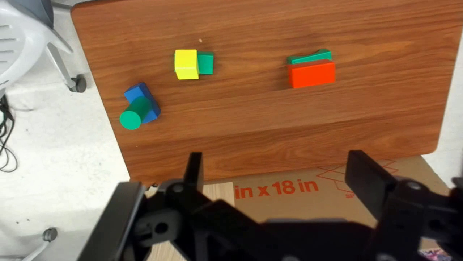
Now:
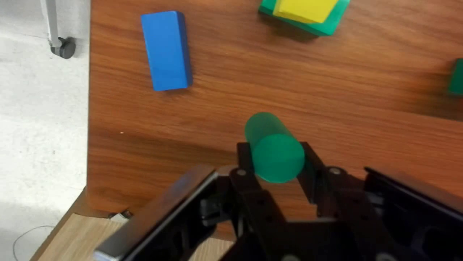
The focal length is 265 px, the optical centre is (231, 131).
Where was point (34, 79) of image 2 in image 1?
[65, 115]
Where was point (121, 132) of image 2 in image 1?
[136, 145]
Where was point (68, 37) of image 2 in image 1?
[78, 75]
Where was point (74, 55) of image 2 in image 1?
[87, 87]
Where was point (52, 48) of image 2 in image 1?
[70, 88]
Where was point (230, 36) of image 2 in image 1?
[170, 84]
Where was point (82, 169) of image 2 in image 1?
[125, 170]
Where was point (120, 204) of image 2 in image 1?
[150, 181]
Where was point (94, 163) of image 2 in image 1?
[128, 165]
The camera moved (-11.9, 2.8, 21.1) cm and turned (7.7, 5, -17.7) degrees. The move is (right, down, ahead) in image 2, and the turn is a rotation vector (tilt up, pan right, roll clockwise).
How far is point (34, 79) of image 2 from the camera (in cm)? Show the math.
Same point in image 1: (65, 115)
Lens distortion: small
With the camera's turn undone = (65, 115) rotated by (-7.7, -5, 17.7) degrees = (42, 94)
Shift in y = 94 - 79 = 15 px
Pixels from centre = 94 - 131 = -37 px
Depth = (focal length × move down - pixels from centre × move ahead) / shift = (265 × 2.8 - (-37) × 21.1) / 15 = (742 - (-780.7)) / 15 = 1522.7 / 15 = 101.5 cm
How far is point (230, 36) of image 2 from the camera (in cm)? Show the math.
Same point in image 1: (170, 84)
Lens distortion: small
With the camera's turn undone = (170, 84) rotated by (-7.7, -5, 17.7) degrees = (159, 99)
Shift in x = 159 - 230 = -71 px
Pixels from centre = 159 - 231 = -72 px
Depth = (focal length × move right - pixels from centre × move ahead) / shift = (265 × (-11.9) - (-72) × 21.1) / (-71) = (-3153.5 - (-1519.2)) / (-71) = -1634.3 / (-71) = 23.0 cm
